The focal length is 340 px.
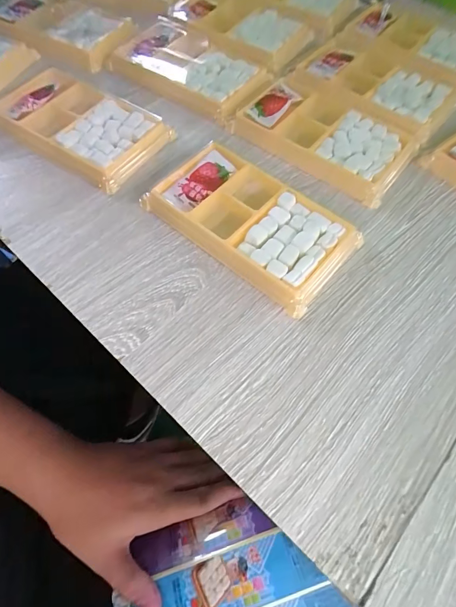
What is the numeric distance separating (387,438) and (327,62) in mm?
310

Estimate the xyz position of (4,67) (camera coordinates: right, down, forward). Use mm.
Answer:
(-194, -206, 298)

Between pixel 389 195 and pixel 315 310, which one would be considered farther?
pixel 389 195

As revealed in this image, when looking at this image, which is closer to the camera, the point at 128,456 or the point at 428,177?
the point at 428,177

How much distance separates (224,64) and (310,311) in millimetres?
241

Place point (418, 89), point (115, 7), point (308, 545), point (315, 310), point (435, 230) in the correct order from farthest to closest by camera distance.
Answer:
point (115, 7)
point (418, 89)
point (435, 230)
point (315, 310)
point (308, 545)

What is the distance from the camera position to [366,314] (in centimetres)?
21.3

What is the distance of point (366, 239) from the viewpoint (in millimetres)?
237

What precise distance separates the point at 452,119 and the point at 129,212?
0.930ft

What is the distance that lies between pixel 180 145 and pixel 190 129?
20mm

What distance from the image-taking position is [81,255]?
0.231 meters

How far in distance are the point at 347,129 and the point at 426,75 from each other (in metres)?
0.109

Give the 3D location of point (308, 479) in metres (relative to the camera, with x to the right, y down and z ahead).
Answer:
(0.040, 0.088, 0.171)

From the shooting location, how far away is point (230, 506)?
284 mm

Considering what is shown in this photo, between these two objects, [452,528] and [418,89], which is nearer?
[452,528]

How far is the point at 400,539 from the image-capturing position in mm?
159

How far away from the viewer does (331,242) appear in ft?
0.734

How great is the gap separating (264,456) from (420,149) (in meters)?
0.260

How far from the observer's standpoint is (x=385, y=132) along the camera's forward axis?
0.269 metres

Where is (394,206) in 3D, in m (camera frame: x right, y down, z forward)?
(0.122, -0.071, 0.251)

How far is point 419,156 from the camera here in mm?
270

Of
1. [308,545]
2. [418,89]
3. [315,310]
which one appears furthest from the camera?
[418,89]

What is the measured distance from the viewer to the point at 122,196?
9.89 inches
